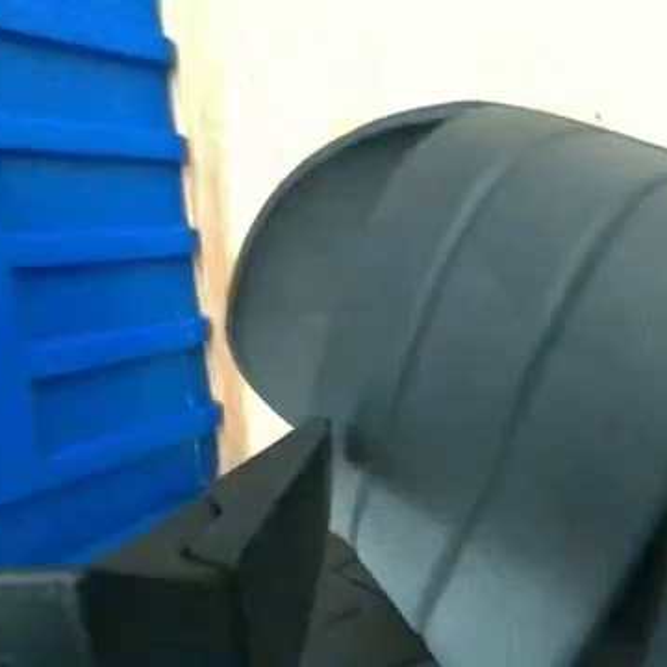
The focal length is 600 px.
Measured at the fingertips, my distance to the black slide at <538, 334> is 0.035 meters.
